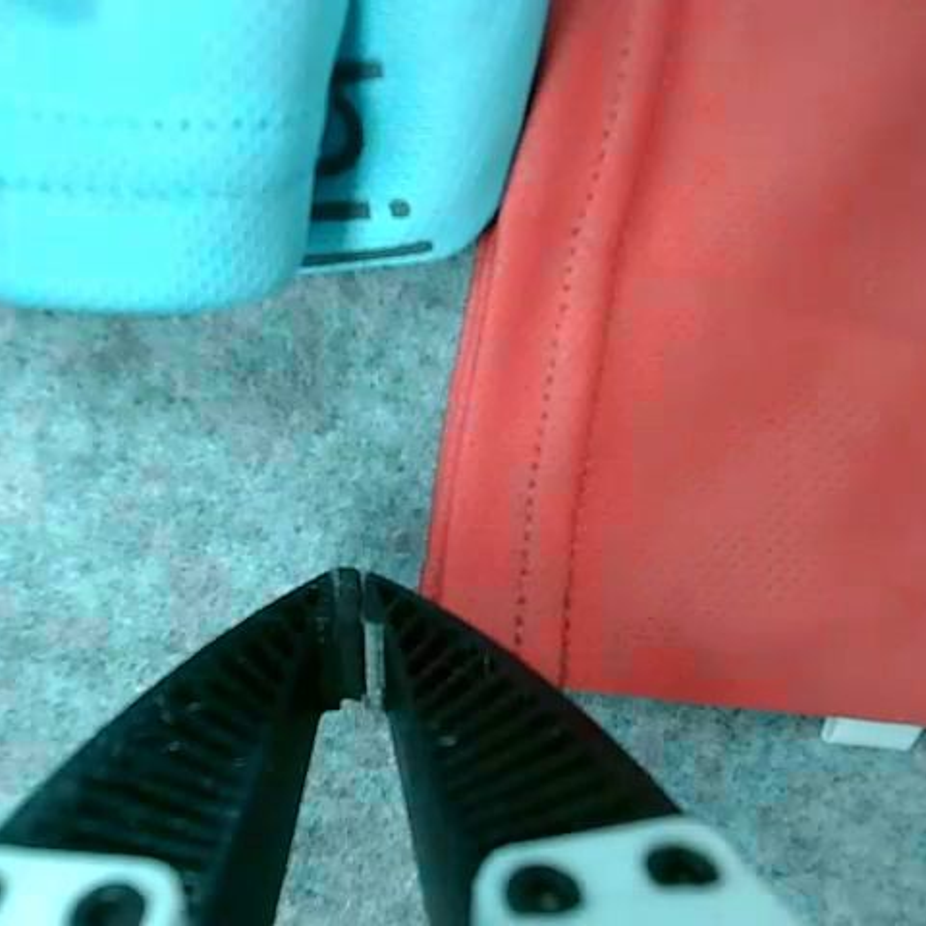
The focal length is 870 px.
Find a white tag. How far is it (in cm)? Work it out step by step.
Pixel: (871, 734)
Endpoints: (820, 729), (916, 739)
Apparent size = √((916 − 820)² + (739 − 729)²) = 97 px
True size ≈ 1.5 cm
Distance from the camera = focal length × true size / apparent size = 870 × 1.5 / 97 = 13.5 cm
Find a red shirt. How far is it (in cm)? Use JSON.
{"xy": [766, 348], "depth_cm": 12.2}
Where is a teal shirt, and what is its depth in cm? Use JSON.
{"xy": [147, 134], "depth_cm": 8.7}
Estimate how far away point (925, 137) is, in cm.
11.8
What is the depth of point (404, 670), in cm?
10.2
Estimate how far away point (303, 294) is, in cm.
12.5
